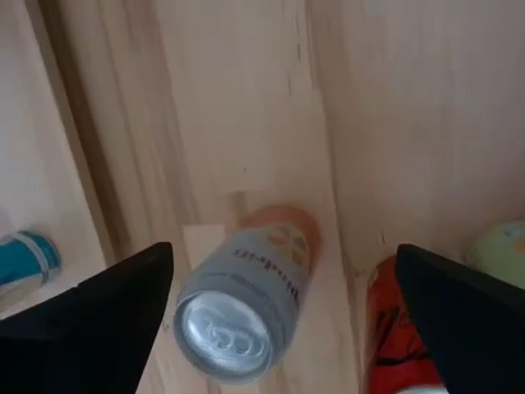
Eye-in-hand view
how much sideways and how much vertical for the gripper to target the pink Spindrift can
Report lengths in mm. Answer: Left by 16 mm, down by 46 mm
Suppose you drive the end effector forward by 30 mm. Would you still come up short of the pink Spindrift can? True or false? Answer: True
